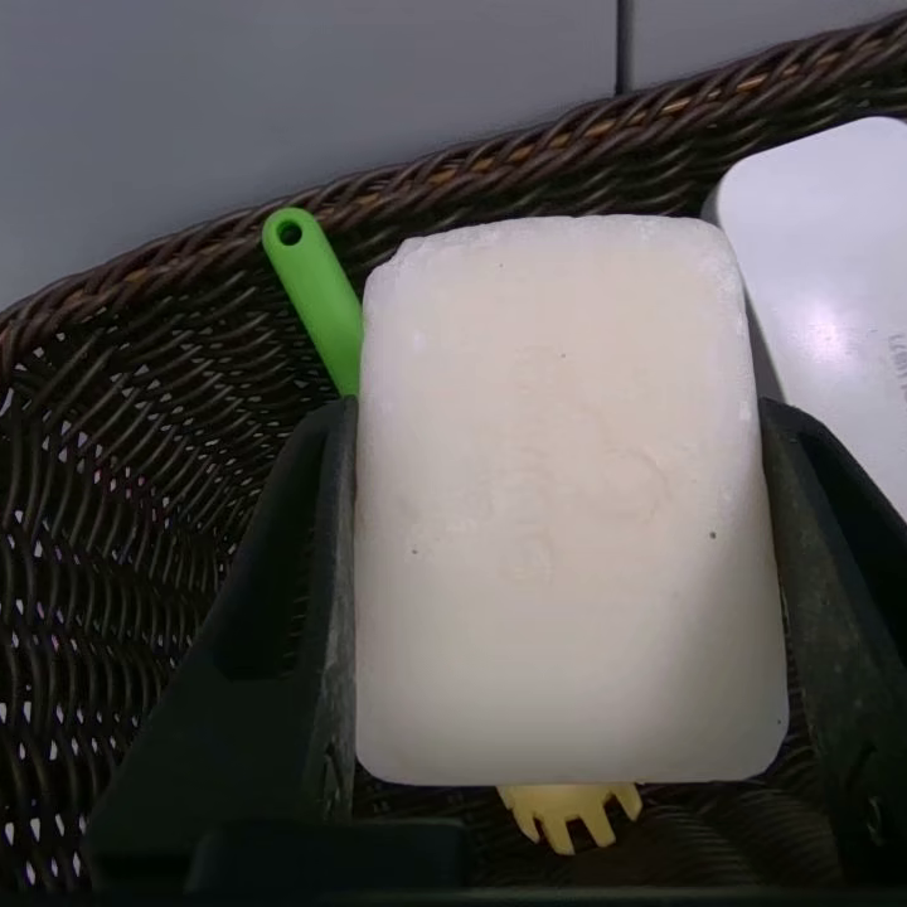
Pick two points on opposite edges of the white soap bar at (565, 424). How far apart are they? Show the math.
Physical span: about 7.7 cm
Edges: (562, 218), (572, 781)
Span in the image = sqrt((572 - 562)^2 + (781 - 218)^2) = 563 px
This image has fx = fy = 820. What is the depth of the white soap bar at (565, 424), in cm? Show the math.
Distance = focal length * physical span / span in the image = 820 * 7.7 / 563 = 11.2 cm
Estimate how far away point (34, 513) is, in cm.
19.0
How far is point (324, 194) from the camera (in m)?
0.204
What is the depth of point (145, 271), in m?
0.199
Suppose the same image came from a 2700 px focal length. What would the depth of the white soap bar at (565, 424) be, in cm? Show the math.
Distance = focal length * physical span / span in the image = 2700 * 7.7 / 563 = 36.9 cm
